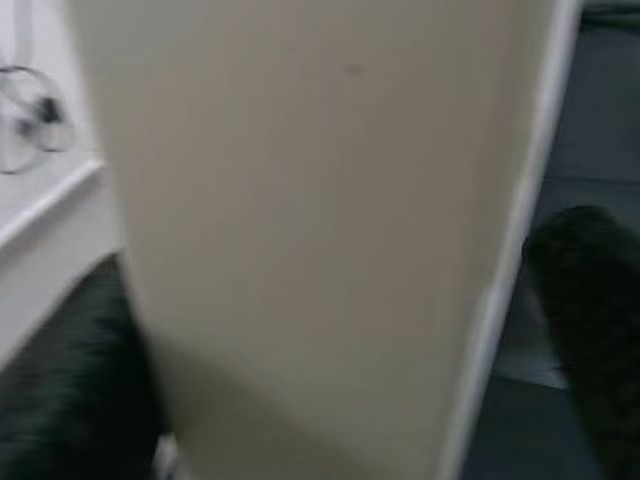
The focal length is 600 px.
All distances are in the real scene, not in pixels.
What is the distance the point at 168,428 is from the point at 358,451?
2.5cm

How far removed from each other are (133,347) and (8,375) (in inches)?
0.55

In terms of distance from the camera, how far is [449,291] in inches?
2.46

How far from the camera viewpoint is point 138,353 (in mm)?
73

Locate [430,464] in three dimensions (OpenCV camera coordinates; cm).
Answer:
(1.4, 2.8, 7.7)

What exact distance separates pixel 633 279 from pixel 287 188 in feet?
0.143

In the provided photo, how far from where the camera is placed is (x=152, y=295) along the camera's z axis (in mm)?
69

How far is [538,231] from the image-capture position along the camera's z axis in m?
0.095

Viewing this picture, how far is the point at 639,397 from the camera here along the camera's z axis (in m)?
0.068

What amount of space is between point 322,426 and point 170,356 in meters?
0.021

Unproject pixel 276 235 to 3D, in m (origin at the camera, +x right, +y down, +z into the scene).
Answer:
(-0.004, 0.000, 0.062)

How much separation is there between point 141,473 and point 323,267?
1.39 inches

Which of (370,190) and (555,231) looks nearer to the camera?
(370,190)

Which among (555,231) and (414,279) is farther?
(555,231)

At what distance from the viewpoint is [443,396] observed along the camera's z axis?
0.069 metres

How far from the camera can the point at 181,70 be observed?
57 mm

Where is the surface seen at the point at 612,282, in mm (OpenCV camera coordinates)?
(36, 5, 74)

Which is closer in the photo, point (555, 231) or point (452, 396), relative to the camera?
point (452, 396)

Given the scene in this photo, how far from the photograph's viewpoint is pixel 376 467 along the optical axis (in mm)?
79

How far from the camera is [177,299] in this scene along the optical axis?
0.225ft
